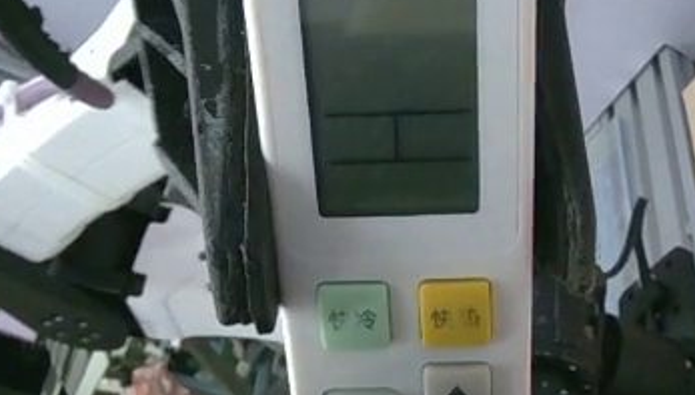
the depth at the spot at (403, 19)?
[A] 4.4in [B] 2.1in
A
From this vantage point, how far off is the spot at (559, 331)?
[A] 9.8in [B] 17.2in [C] 30.2in [D] 52.9in
B
Does the camera see the spot at (635, 29) from a shorter distance than the spot at (475, 301)?
[A] No [B] Yes
A
depth from camera for the spot at (401, 227)
[A] 4.6in [B] 2.1in
A
What's the range from the camera to the spot at (247, 67)?
[A] 4.8in [B] 9.5in [C] 1.2in [D] 2.4in
A
Estimate depth: the spot at (249, 1).
[A] 16.3in [B] 6.8in [C] 4.4in [D] 10.5in
C
Estimate the distance that separates the spot at (249, 1) and the spot at (475, 301).
[A] 1.9in [B] 3.3in
A
